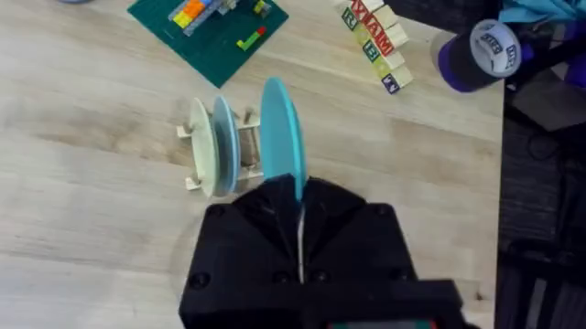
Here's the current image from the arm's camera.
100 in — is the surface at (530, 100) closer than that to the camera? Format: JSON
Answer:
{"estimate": true}
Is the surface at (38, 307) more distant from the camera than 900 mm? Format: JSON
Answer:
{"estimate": false}
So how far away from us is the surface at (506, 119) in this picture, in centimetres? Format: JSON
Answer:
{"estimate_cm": 173.9}
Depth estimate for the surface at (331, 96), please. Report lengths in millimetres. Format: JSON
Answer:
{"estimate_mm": 508}
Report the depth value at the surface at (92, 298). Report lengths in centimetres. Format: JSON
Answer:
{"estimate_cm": 39.0}
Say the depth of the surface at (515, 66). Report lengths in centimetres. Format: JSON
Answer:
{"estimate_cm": 51.1}
